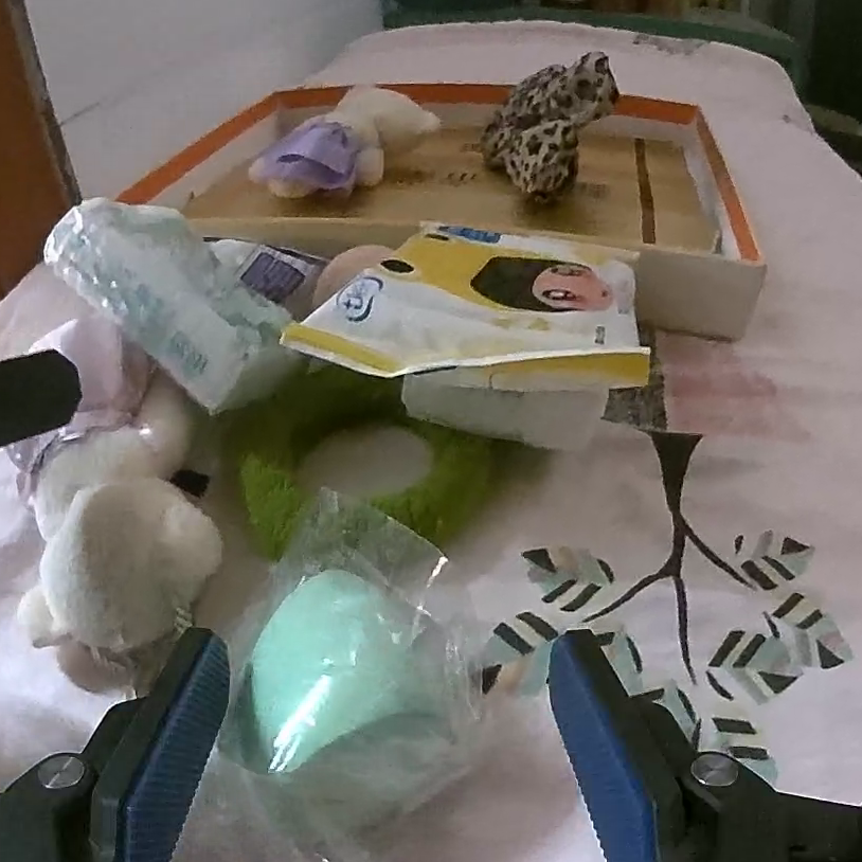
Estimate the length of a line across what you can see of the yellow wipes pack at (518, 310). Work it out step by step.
Actual size ≈ 7.1 cm
Edges: (338, 293), (635, 322)
Apparent size = √((635 - 338)² + (322 - 293)²) = 298 px
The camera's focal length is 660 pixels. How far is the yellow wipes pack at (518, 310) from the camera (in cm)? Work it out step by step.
Distance = focal length × actual size / apparent size = 660 × 7.1 / 298 = 15.7 cm
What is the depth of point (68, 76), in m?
0.34
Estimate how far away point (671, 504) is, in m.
0.17
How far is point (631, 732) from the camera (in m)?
0.08
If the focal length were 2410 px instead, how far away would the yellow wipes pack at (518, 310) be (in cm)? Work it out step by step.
Distance = focal length × actual size / apparent size = 2410 × 7.1 / 298 = 57.4 cm
